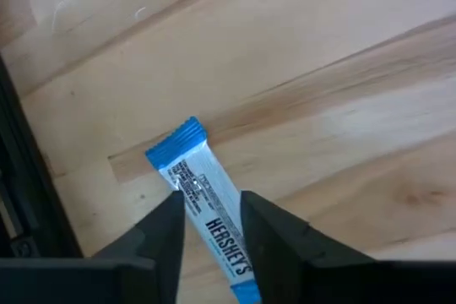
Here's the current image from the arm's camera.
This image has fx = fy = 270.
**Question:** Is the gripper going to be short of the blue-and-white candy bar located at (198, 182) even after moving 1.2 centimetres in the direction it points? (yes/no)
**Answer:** yes

